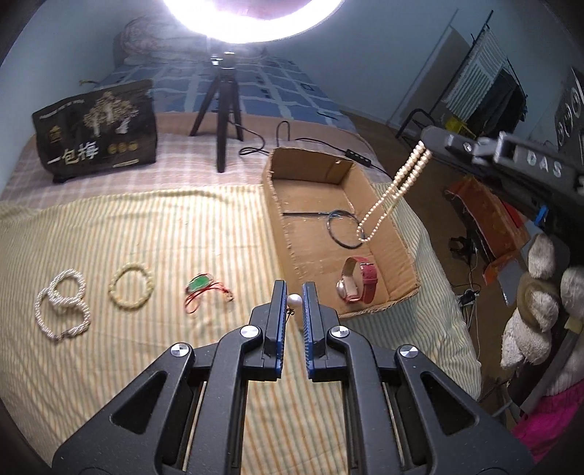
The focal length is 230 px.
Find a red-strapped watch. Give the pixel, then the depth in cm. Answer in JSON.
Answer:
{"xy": [356, 285], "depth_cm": 30.6}

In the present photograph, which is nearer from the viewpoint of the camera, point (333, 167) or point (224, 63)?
point (224, 63)

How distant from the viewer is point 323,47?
1.233 m

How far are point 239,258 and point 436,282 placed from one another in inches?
14.65

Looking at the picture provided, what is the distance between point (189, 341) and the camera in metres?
0.202

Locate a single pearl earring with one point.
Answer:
[294,301]

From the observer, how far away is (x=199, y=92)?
0.567 metres

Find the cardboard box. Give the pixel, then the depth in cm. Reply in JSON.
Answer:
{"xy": [281, 219], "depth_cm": 25.5}

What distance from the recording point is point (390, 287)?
0.315 meters

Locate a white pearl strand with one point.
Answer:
(61,303)

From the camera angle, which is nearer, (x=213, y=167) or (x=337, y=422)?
(x=337, y=422)

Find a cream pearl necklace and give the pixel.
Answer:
(392, 193)

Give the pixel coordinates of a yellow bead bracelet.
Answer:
(131, 288)

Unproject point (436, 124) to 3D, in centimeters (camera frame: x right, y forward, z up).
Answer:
(121.2, 146.0, 90.0)

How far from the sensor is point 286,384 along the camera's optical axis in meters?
0.206

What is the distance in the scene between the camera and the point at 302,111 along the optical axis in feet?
2.184

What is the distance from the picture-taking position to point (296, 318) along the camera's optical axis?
0.819 feet

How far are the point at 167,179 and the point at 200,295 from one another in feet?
0.659

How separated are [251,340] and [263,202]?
287 millimetres

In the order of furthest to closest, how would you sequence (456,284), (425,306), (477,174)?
(456,284)
(425,306)
(477,174)

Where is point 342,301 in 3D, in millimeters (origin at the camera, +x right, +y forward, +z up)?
(66, 283, -94)

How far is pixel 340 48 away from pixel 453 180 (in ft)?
5.240

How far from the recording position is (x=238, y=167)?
1.269 feet
